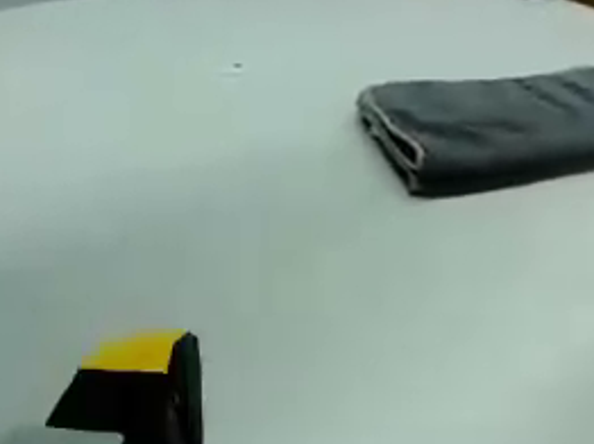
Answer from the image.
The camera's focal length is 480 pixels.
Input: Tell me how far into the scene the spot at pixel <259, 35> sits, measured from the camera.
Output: About 67.4 cm
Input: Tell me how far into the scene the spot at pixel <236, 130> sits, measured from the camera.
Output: About 42.6 cm
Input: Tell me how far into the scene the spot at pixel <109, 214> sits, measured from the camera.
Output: About 32.5 cm
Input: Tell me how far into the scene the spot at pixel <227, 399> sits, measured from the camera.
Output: About 21.5 cm
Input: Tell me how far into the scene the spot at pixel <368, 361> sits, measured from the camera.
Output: About 23.0 cm
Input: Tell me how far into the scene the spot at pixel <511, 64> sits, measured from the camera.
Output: About 60.2 cm
